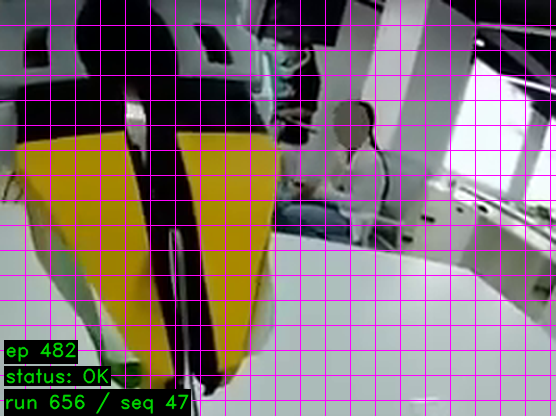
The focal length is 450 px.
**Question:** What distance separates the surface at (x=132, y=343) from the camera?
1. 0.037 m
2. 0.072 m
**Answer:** 2

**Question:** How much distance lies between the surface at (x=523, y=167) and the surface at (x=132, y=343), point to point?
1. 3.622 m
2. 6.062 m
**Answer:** 2

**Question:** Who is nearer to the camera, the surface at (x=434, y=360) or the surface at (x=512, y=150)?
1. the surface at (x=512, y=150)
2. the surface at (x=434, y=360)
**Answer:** 2

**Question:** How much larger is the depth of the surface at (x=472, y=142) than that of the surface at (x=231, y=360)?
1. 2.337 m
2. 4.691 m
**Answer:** 2

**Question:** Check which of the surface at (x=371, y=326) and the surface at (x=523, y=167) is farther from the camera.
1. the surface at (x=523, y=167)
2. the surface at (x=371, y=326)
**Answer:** 1

